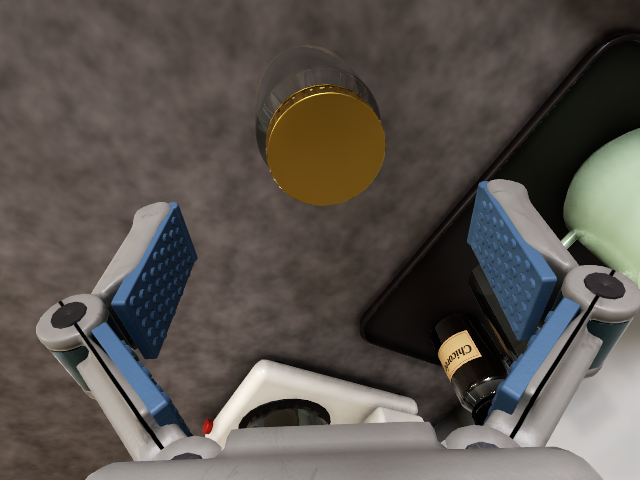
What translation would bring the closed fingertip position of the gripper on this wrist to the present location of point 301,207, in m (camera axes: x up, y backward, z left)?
(0.022, -0.212, 0.019)

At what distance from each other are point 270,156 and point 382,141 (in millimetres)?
60

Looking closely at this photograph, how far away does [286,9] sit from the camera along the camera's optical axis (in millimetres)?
260

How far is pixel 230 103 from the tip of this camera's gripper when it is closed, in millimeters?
191

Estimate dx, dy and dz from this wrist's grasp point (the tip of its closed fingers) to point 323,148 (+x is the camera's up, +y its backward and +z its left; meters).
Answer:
(0.042, -0.075, 0.001)

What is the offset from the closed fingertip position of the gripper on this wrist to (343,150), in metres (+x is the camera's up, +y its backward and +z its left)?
(0.041, -0.077, -0.010)

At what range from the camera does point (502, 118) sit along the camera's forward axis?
1.069 feet

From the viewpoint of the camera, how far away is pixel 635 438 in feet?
1.278

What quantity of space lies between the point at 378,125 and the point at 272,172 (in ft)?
0.201

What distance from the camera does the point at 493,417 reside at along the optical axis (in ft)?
0.249

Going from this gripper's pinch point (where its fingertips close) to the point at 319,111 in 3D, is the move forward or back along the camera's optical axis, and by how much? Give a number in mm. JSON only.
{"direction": "forward", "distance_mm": 63}

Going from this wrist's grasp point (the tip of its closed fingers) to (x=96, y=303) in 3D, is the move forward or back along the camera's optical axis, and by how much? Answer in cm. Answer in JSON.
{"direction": "back", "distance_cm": 4.0}

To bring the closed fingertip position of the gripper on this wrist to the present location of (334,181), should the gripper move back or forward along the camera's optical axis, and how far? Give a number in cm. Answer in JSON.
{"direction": "forward", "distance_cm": 8.7}

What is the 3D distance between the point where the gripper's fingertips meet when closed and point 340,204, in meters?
0.217

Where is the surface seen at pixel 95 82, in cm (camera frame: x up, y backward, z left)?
(10.6, -26.9, 15.2)

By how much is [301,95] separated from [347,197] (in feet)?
0.205

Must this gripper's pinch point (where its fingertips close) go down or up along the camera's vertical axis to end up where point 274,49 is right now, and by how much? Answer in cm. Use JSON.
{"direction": "up", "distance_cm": 12.4}

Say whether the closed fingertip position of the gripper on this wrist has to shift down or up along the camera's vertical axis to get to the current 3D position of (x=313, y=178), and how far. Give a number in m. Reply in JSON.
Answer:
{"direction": "up", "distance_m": 0.027}

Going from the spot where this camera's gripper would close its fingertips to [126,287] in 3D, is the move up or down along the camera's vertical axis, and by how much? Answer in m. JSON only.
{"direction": "down", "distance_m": 0.019}

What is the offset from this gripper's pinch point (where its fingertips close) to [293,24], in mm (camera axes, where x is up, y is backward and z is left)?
(137, -130, 20)
